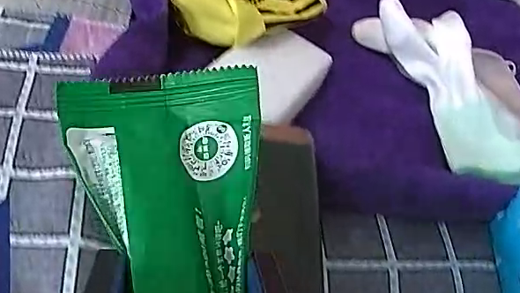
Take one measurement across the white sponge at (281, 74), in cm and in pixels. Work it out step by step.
Actual size ≈ 4.7 cm
Endpoints: (253, 43), (307, 101)
Size in the image = √((307 − 253)² + (101 − 43)²) = 79 px
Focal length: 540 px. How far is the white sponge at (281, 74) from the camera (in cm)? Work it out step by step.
Distance from the camera = focal length × actual size ÷ size in the image = 540 × 4.7 ÷ 79 = 32.1 cm
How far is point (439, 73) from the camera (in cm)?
32.9
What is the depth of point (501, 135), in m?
0.297
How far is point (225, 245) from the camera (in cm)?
11.1
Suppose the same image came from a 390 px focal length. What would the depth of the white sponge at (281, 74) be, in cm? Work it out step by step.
Distance from the camera = focal length × actual size ÷ size in the image = 390 × 4.7 ÷ 79 = 23.2 cm
